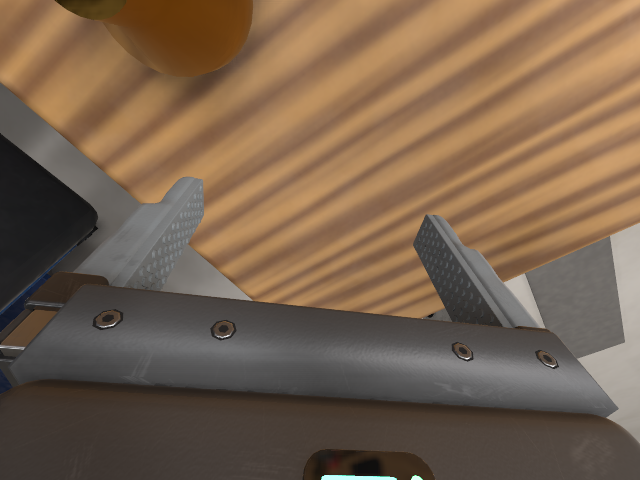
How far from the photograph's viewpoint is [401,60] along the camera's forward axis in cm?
22.1

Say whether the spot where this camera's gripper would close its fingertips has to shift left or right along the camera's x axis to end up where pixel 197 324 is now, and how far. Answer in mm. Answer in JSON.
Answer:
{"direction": "left", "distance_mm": 22}

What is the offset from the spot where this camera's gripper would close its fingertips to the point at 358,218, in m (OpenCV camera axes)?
(0.040, -0.008, 0.143)

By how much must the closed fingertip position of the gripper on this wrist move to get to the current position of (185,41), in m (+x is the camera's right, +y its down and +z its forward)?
(-0.070, -0.093, 0.008)

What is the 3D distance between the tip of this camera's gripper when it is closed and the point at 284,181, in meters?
0.129

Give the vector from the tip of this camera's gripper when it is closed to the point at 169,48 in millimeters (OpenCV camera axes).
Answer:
(-79, -90, 9)

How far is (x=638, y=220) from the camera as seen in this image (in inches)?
12.15

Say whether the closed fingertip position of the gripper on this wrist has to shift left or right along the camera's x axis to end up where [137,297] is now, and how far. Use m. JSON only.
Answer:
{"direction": "left", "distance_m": 0.035}

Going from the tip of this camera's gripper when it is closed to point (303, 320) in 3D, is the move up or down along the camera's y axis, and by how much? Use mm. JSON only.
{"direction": "down", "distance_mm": 30}

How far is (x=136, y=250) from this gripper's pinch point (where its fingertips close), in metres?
0.084

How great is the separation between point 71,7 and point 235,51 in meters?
0.102

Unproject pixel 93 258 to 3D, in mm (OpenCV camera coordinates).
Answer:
(-64, 5, 84)

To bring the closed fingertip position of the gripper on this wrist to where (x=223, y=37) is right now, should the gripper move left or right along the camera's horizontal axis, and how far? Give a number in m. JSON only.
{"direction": "left", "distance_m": 0.055}

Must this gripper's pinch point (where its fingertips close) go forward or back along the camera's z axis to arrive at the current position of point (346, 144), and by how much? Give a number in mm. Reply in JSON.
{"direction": "forward", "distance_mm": 102}

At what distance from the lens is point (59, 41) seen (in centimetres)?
20.8

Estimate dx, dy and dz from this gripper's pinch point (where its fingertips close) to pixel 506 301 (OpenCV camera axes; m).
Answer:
(0.066, 0.034, -0.049)

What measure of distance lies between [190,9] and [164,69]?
5.2cm

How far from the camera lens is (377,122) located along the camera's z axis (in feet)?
0.804

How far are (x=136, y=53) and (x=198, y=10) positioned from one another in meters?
0.051

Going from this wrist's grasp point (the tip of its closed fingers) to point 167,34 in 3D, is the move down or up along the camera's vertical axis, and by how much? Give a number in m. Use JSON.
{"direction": "up", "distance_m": 0.090}
